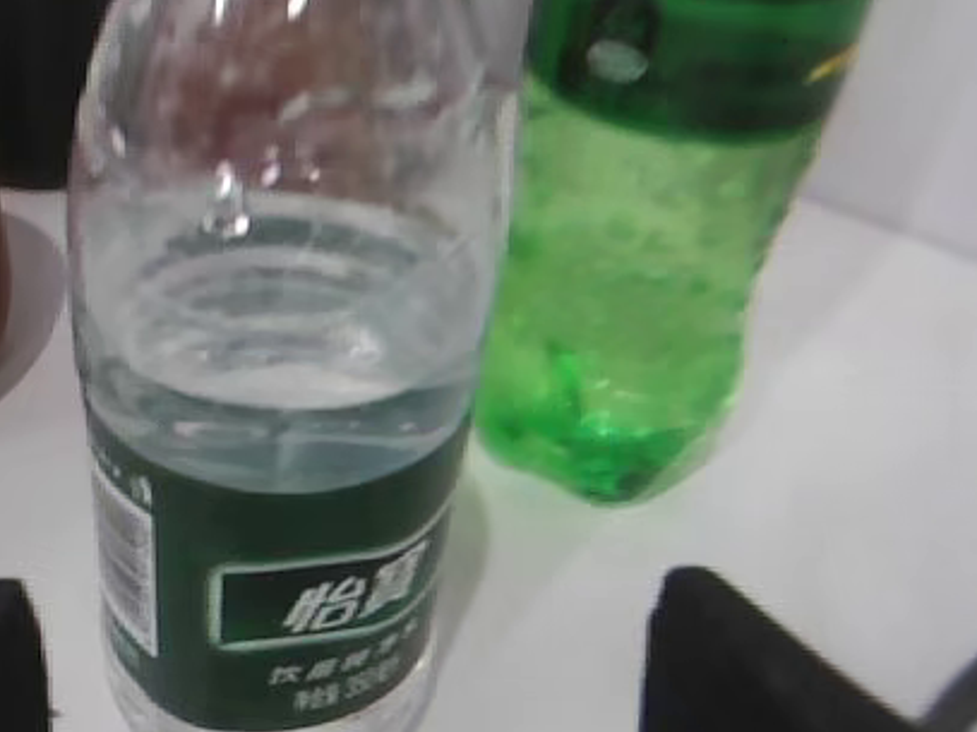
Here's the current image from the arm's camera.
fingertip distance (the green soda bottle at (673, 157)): 0.126 meters
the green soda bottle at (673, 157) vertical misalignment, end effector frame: up: 0.029 meters
